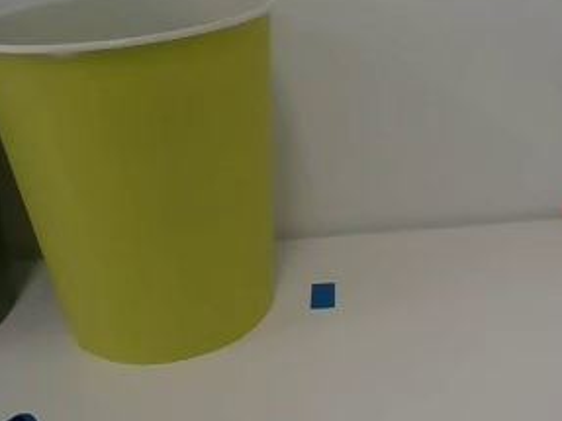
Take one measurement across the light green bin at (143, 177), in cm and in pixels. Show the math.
Physical size ≈ 16.7 cm
Edges: (16, 179), (270, 172)
Apparent size = √((270 − 16)² + (179 − 172)²) = 254 px
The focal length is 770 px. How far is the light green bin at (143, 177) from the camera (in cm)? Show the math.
Depth = focal length × physical size ÷ apparent size = 770 × 16.7 ÷ 254 = 50.6 cm
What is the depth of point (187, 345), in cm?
53.1
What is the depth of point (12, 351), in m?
0.557
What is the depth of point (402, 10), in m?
0.621
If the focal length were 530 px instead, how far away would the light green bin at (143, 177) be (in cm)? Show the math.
Depth = focal length × physical size ÷ apparent size = 530 × 16.7 ÷ 254 = 34.8 cm
